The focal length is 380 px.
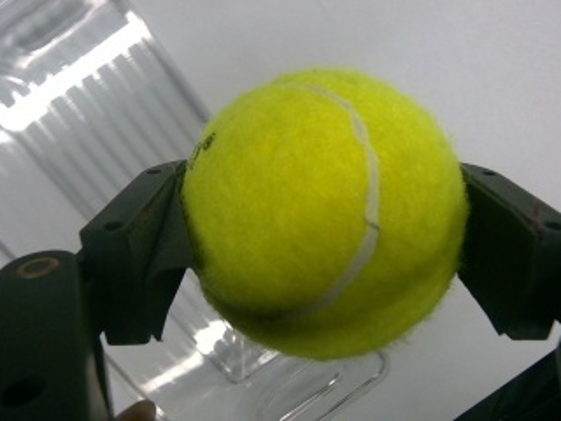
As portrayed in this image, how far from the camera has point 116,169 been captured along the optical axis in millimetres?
220

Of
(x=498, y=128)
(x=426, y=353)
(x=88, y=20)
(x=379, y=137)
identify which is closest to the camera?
(x=379, y=137)

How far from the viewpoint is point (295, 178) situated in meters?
0.078

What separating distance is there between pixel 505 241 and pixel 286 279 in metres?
0.050

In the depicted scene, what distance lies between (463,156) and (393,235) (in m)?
0.187

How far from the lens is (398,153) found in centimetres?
8.0

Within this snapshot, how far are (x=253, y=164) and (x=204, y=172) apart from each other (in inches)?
0.62

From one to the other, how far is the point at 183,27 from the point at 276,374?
218mm

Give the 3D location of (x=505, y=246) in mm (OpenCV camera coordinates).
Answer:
(51, 8, 83)

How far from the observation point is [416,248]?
0.080m

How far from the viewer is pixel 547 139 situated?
0.237 meters

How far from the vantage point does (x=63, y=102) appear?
212mm

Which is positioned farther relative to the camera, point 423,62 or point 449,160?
point 423,62

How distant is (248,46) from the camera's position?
214 millimetres

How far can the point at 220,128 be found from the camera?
0.311 ft

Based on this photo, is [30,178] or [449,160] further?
[30,178]

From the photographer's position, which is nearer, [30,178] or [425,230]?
[425,230]

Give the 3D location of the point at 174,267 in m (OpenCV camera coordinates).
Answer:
(-0.023, 0.013, 0.085)

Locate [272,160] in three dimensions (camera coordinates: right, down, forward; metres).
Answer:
(-0.002, -0.011, 0.081)

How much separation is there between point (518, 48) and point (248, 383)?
272 mm

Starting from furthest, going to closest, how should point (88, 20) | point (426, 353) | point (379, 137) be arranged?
point (426, 353) > point (88, 20) > point (379, 137)

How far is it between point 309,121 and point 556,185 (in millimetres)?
239

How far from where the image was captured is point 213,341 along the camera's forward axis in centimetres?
24.2
